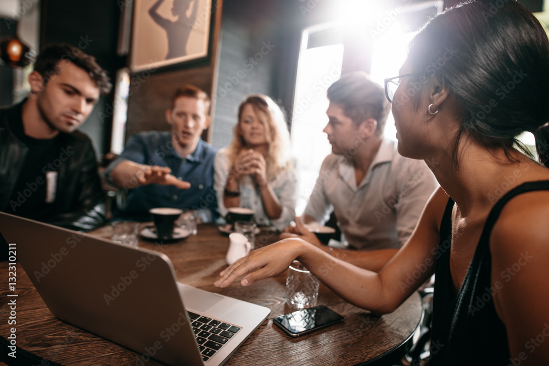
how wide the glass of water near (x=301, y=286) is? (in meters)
0.068 meters.
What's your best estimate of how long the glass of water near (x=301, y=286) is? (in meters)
0.095 meters.
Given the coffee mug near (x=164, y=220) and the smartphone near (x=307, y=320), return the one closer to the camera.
The smartphone.
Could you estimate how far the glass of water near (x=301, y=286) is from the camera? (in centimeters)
70.2 centimeters.
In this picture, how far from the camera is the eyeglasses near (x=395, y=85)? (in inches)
27.4 inches.
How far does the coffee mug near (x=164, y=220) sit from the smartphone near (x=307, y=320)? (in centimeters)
54.0 centimeters.
